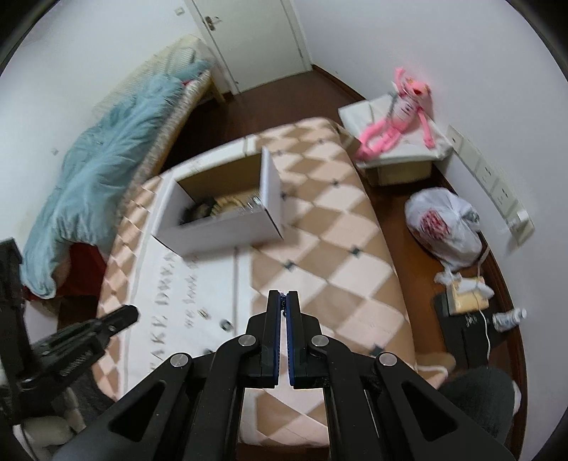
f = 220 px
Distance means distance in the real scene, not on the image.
The segment joining the spot at 362,256 and the spot at 318,255 has a length of fifty-four millimetres.
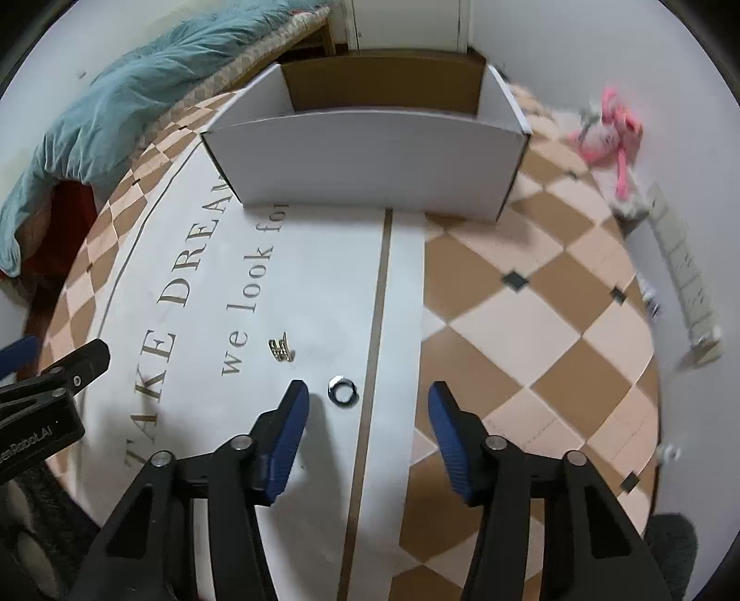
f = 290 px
The segment joining the spot at 311,376 and the spot at 560,293 has a length of one hundred forty-six millimetres.
